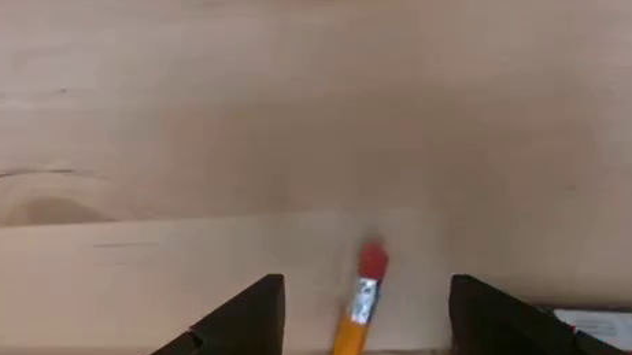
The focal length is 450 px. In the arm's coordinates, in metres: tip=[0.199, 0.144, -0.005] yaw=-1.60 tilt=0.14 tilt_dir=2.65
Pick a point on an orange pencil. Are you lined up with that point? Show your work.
Orange pencil: pixel (353, 339)
Where the gripper would land: (373, 260)
Error right in the picture ~ -0.004 m
Error up in the picture ~ -0.026 m
Picture right, in the arm's axes = (cos(yaw), sin(yaw)) = (cos(-1.60), sin(-1.60)) = (-0.029, -1.000)
Picture up, in the arm's axes = (-sin(yaw), cos(yaw)) = (1.000, -0.029)
Move = error right * picture right + error up * picture up = -0.004 * (-0.029, -1.000) + (-0.026) * (1.000, -0.029) = (-0.026, 0.005) m
New position = tip + move = (0.199, 0.144) + (-0.026, 0.005) = (0.173, 0.149) m
Length of the move = sqrt((-0.026)**2 + 0.005**2) = 0.026 m
Lined up (within 0.02 m)? 0.026 >= 0.02, so no
